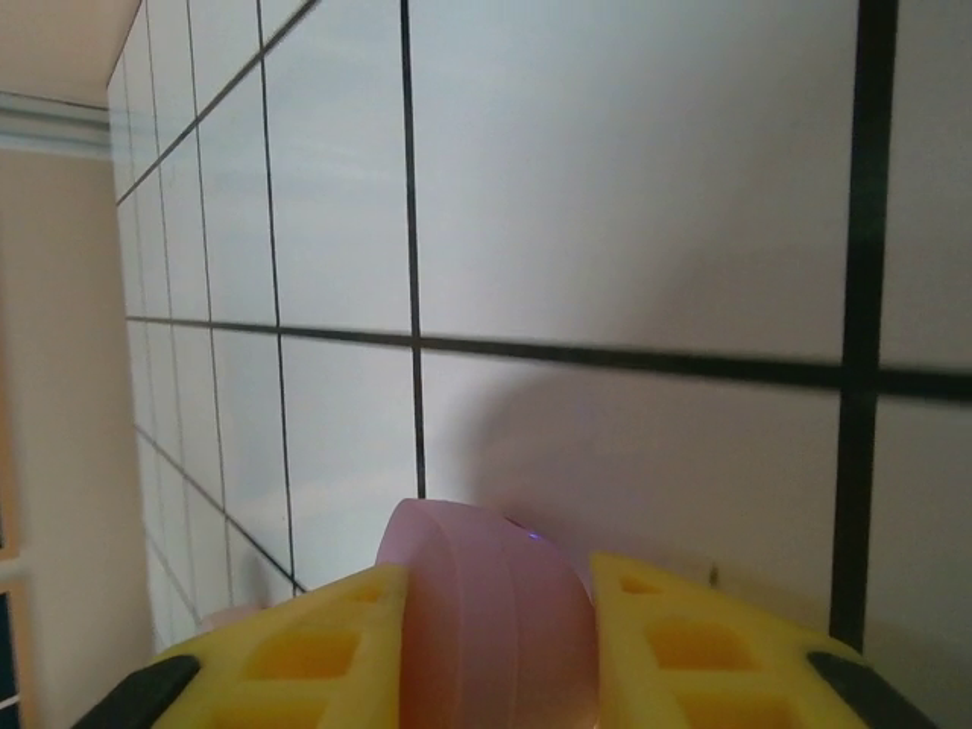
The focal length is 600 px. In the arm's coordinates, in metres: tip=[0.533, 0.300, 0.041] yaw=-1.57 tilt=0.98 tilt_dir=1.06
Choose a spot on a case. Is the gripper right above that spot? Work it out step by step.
Case: pixel (483, 585)
Going straight down, the gripper lands at: (498, 592)
Error right in the picture ≈ 0.005 m (measured in the arm's xy plane; from this camera angle, the point appears left of the landing spot)
Error up in the picture ≈ 0.004 m
Picture right, in the arm's axes = (cos(yaw), sin(yaw)) = (cos(-1.57), sin(-1.57)) = (0.001, -1.000)
Picture up, in the arm's axes = (-sin(yaw), cos(yaw)) = (1.000, 0.001)
Move = error right × picture right + error up × picture up = 0.005 × (0.001, -1.000) + 0.004 × (1.000, 0.001) = (0.004, -0.005) m
Target = tip + move = (0.533, 0.300) + (0.004, -0.005) = (0.537, 0.295) m
Distance to move = √(0.004² + (-0.005)²) = 0.006 m
Lined up (within 0.02 m)? 0.006 < 0.02, so yes
